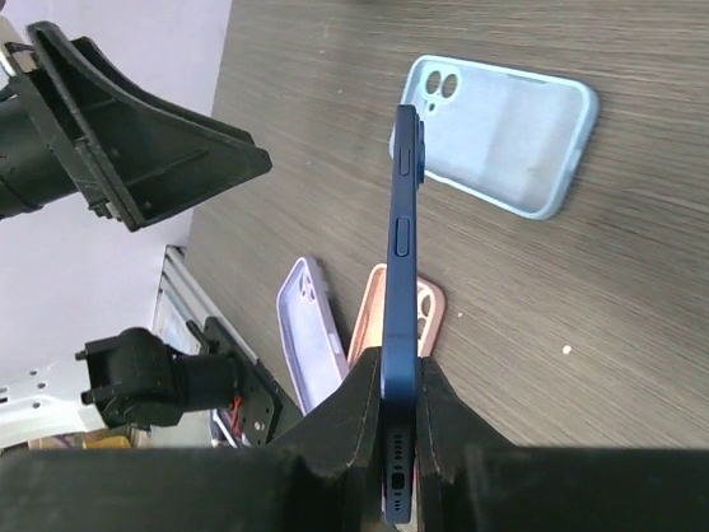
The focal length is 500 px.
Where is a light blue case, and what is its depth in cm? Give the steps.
Pixel: (507, 130)
Opposite edges: (465, 191), (513, 69)
Apparent size = sqrt((513 - 465)^2 + (191 - 69)^2) = 131 px
True size ≈ 7.7 cm
Distance = focal length * true size / apparent size = 500 * 7.7 / 131 = 29.4 cm
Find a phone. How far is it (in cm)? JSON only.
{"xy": [400, 325], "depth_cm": 11.2}
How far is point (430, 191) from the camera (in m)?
0.353
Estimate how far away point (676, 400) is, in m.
0.233
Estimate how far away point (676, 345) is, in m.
0.233
